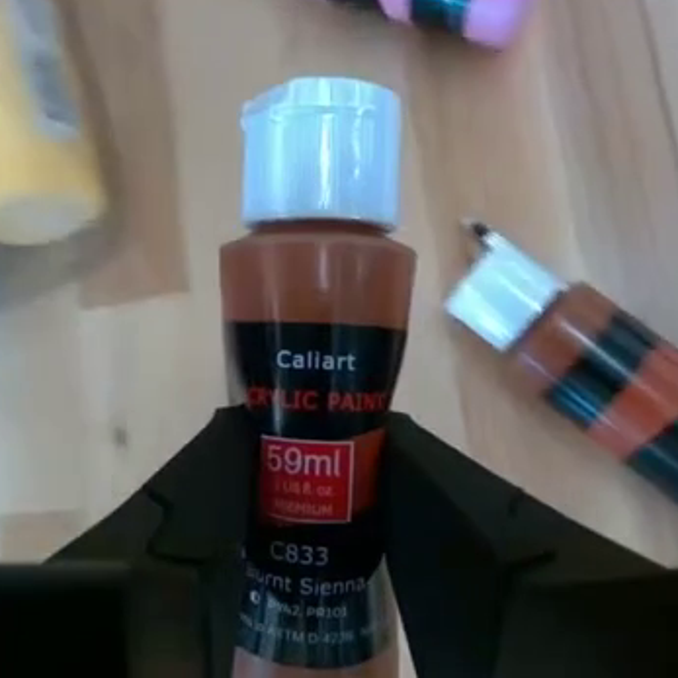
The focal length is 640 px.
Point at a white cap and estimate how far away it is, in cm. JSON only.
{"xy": [323, 120], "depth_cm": 9.2}
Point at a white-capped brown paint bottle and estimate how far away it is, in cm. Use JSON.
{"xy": [315, 270], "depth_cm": 9.0}
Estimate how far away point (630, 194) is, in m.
0.198
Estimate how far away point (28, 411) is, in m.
0.245
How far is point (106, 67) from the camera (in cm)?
25.1
